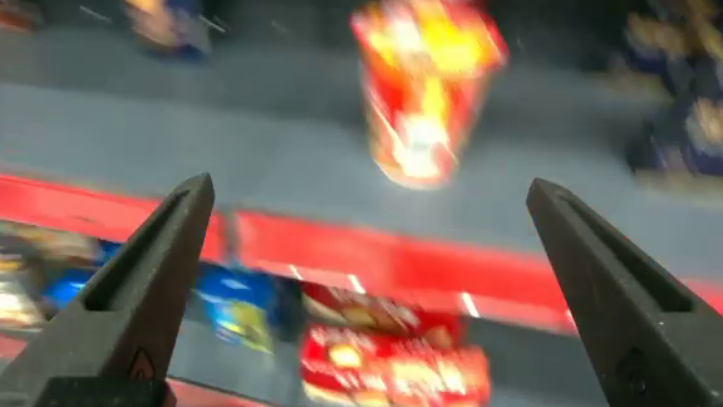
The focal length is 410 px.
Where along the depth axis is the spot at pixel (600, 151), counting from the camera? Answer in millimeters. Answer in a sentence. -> In camera coordinates, the spot at pixel (600, 151) has a depth of 378 millimetres.
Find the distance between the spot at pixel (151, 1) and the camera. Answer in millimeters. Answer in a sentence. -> Relative to the camera, the spot at pixel (151, 1) sits at a depth of 432 millimetres.
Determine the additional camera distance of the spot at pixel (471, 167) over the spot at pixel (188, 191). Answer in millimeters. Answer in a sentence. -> The distance from the camera to the spot at pixel (471, 167) minus the distance to the spot at pixel (188, 191) comes out to 245 millimetres.
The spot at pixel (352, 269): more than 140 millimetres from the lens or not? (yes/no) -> yes
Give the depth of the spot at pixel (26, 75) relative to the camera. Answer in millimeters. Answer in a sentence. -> The depth of the spot at pixel (26, 75) is 466 millimetres.
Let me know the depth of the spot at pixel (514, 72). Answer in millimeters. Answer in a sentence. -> Measured from the camera, the spot at pixel (514, 72) is 486 millimetres away.
